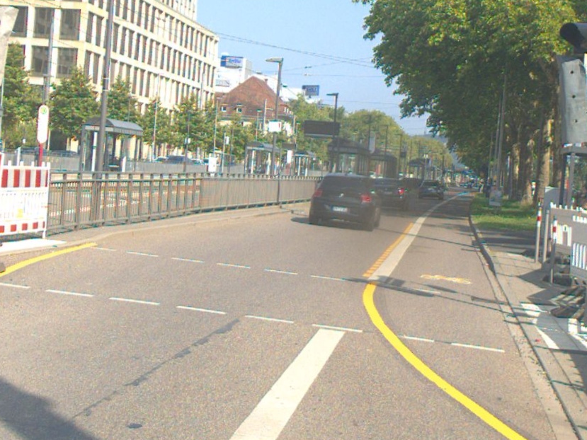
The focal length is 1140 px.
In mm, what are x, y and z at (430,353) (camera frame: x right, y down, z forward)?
(1082, 1001, 9142)

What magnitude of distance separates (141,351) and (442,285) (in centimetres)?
753

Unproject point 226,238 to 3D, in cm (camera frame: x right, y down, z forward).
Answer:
(-114, 28, 1919)

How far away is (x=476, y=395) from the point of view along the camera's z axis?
25.4ft

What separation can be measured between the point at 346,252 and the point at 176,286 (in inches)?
294

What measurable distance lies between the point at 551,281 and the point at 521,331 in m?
6.24

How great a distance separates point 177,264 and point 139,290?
8.92ft

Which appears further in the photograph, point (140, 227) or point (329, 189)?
point (329, 189)

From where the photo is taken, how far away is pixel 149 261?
46.1ft

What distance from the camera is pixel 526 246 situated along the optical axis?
79.4 ft

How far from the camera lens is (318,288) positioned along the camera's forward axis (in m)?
12.8

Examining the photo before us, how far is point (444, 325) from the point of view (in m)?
10.8

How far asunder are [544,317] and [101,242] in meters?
6.24

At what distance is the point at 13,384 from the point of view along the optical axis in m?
6.53

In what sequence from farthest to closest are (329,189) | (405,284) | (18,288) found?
(329,189) → (405,284) → (18,288)

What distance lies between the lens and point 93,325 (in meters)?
8.89

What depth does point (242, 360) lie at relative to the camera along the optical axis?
26.5 ft

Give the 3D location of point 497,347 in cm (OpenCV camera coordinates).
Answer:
(171, 102, 975)

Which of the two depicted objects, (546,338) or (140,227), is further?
(140,227)

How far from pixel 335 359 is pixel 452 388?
1041 mm

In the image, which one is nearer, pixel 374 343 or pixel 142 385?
pixel 142 385

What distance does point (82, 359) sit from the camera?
7.53 m

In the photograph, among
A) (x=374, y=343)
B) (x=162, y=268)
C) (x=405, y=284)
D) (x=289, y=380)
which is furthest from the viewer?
(x=405, y=284)
